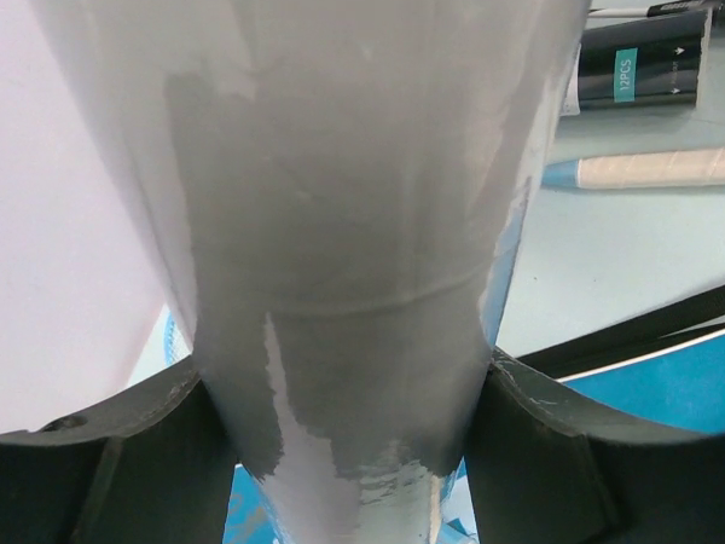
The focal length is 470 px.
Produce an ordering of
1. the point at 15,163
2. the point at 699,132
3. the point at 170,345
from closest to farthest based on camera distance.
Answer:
the point at 699,132 < the point at 15,163 < the point at 170,345

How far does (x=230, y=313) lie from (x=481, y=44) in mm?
48

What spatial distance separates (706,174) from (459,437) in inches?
12.76

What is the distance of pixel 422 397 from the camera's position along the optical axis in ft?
0.28

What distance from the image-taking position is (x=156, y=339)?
688 millimetres

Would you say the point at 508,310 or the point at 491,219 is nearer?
the point at 491,219

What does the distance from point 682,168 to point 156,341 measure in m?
0.66

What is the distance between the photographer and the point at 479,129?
2.16 inches

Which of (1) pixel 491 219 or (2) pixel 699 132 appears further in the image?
(2) pixel 699 132

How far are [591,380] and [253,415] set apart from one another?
1.053ft

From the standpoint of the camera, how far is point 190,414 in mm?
89

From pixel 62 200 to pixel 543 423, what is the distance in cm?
62.8

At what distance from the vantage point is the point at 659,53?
12.64 inches

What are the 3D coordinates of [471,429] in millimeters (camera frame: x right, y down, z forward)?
(27, 39, 117)

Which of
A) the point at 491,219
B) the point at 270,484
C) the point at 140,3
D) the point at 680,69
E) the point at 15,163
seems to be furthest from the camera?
the point at 15,163

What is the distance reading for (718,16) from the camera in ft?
1.11

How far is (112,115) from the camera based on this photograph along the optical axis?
0.181ft

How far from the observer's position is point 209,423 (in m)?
0.10

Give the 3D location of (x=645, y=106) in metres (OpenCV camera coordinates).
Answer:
(0.210, -0.122, 0.348)

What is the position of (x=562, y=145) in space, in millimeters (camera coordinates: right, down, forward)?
(172, -108, 405)

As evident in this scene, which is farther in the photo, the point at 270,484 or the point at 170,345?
the point at 170,345

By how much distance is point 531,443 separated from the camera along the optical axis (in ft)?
0.26

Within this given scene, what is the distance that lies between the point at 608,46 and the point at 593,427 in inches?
14.11
